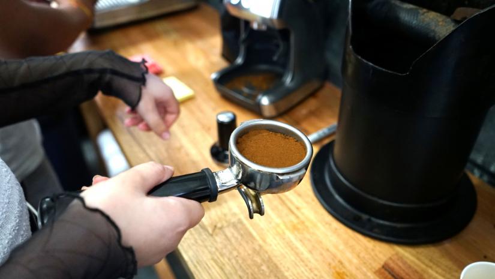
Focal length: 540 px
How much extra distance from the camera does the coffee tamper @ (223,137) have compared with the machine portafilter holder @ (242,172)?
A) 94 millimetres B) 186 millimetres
B
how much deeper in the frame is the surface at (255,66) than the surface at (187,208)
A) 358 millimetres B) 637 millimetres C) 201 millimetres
A
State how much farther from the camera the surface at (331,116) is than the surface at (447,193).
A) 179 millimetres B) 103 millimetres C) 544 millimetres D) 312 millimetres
A
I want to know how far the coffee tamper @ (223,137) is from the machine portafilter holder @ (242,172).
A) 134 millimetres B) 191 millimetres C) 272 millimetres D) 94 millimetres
B
